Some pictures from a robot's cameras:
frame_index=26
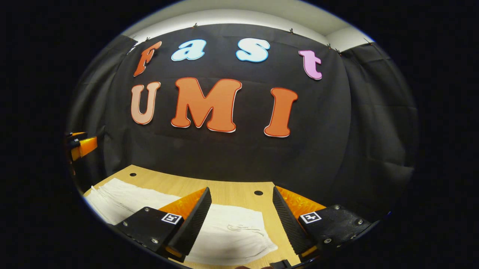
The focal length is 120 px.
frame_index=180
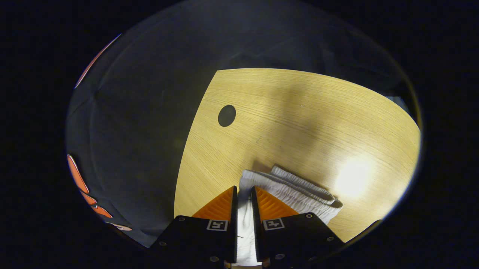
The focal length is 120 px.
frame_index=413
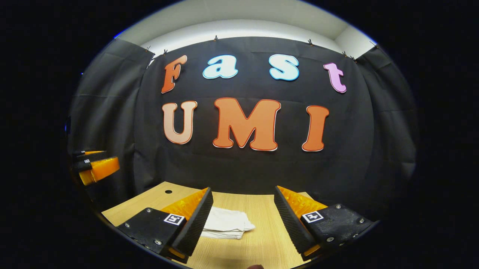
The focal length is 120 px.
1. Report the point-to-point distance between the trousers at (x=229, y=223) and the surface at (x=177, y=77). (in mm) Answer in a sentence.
The surface at (x=177, y=77) lies at a distance from the trousers at (x=229, y=223) of about 1033 mm.
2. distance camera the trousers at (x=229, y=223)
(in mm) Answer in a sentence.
Looking through the camera, the trousers at (x=229, y=223) are about 382 mm away.
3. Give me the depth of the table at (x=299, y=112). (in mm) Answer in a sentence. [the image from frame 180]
Relative to the camera, the table at (x=299, y=112) sits at a depth of 175 mm.
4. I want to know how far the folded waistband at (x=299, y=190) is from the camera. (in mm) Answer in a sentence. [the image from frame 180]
From the lens, the folded waistband at (x=299, y=190) is about 134 mm away.
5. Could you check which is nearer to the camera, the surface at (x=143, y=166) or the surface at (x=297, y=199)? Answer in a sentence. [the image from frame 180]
From the camera's viewpoint, the closer of the surface at (x=143, y=166) and the surface at (x=297, y=199) is the surface at (x=297, y=199).
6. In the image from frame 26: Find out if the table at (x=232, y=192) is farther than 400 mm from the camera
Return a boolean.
True
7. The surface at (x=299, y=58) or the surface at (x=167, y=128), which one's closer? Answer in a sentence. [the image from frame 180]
Looking at the surface at (x=167, y=128) and the surface at (x=299, y=58), the camera sits closer to the surface at (x=167, y=128).
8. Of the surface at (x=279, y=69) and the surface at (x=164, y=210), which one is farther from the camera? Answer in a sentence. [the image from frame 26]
Between the surface at (x=164, y=210) and the surface at (x=279, y=69), the greater distance from the camera belongs to the surface at (x=279, y=69).
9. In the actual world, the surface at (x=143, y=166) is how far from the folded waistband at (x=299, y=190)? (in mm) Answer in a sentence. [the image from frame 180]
The 3D distance between the surface at (x=143, y=166) and the folded waistband at (x=299, y=190) comes to 379 mm.
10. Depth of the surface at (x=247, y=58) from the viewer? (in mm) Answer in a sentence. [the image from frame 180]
Measured from the camera, the surface at (x=247, y=58) is 337 mm away.
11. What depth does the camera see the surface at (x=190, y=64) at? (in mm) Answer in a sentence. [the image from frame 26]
The surface at (x=190, y=64) appears at a camera distance of 533 mm.
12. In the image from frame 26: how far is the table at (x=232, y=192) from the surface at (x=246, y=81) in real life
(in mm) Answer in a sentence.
The estimated distance from the table at (x=232, y=192) to the surface at (x=246, y=81) is 697 mm.
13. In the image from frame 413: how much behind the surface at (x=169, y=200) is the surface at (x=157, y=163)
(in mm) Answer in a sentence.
How much farther the surface at (x=157, y=163) is than the surface at (x=169, y=200) from the camera: 281 mm.
